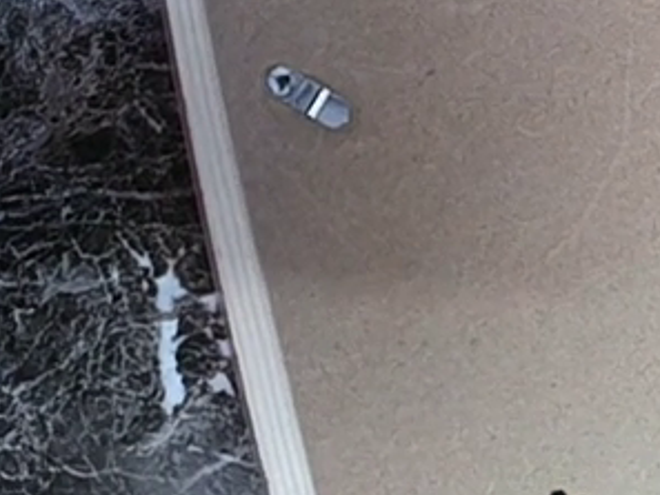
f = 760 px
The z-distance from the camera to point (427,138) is 0.208 m.
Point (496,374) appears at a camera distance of 0.205 m.
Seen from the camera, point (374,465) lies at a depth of 0.207 m.
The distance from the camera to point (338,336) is 0.208 m.
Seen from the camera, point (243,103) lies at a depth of 0.206 m.
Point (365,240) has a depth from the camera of 0.208 m.
